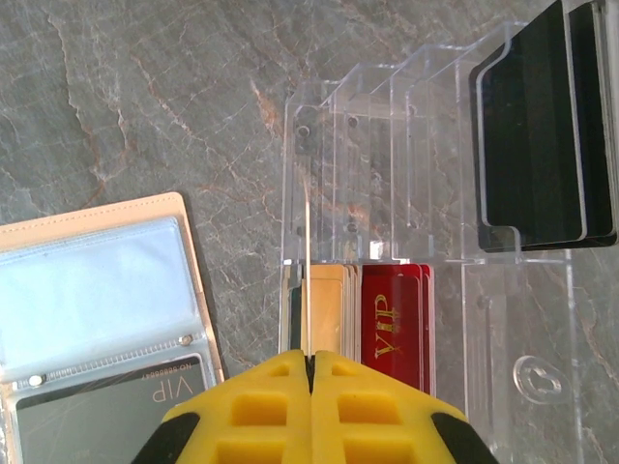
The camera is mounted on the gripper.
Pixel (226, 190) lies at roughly 22 cm from the camera.
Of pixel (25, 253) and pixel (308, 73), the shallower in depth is pixel (25, 253).
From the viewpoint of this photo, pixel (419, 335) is 16 cm away.
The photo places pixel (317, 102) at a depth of 24 cm.
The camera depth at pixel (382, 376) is 8 cm.
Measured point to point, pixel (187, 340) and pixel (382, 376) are 15 cm apart.
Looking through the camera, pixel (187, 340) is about 20 cm away.
